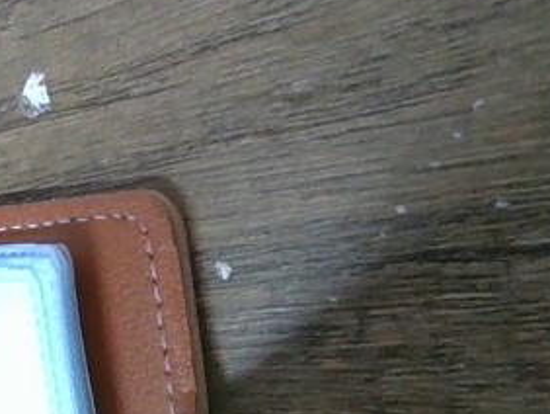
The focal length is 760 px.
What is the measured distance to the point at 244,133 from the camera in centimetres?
8.7

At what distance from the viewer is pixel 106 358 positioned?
0.098 meters

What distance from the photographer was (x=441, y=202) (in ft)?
0.257

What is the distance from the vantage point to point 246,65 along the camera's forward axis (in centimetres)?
8.5

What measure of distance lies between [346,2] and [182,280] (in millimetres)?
37

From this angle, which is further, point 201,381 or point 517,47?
point 201,381

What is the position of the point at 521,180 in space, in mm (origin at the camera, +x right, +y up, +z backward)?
(23, 2, -75)

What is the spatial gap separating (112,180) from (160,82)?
0.048ft

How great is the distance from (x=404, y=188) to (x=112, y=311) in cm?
4.1

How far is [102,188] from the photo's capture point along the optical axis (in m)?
0.097

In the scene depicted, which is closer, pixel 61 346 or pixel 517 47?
pixel 517 47

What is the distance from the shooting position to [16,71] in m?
0.100

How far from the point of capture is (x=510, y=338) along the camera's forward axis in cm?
7.8

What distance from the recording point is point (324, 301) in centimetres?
8.6

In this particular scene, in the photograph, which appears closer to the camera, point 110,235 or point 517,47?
point 517,47

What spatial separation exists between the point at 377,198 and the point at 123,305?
36 millimetres

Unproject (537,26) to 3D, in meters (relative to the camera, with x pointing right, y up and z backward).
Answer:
(0.023, 0.016, -0.072)

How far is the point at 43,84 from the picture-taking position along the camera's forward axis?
0.099m

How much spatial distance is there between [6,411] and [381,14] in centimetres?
7.1

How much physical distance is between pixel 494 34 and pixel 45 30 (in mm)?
55

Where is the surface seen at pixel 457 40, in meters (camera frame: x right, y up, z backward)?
(0.017, 0.016, -0.075)
